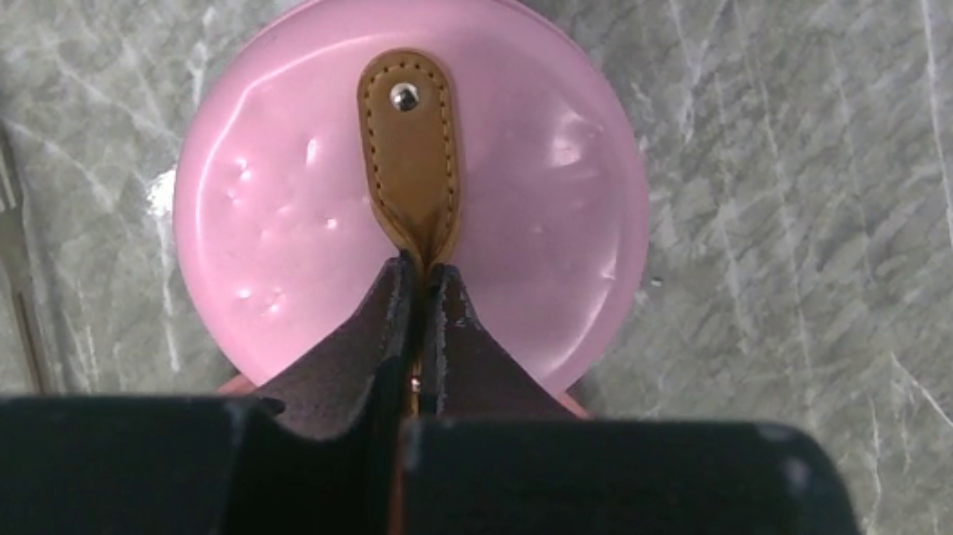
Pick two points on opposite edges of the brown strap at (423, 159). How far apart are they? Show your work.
True size ≈ 1.9 cm
Endpoints: (366, 165), (456, 156)
Size in the image = √((456 − 366)² + (165 − 156)²) = 90 px
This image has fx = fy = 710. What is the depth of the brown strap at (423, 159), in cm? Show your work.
Depth = focal length × true size ÷ size in the image = 710 × 1.9 ÷ 90 = 15.0 cm
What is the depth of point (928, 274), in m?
0.334
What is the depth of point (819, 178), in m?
0.321
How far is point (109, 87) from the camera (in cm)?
30.1
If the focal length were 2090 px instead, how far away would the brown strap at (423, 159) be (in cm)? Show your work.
Depth = focal length × true size ÷ size in the image = 2090 × 1.9 ÷ 90 = 44.1 cm
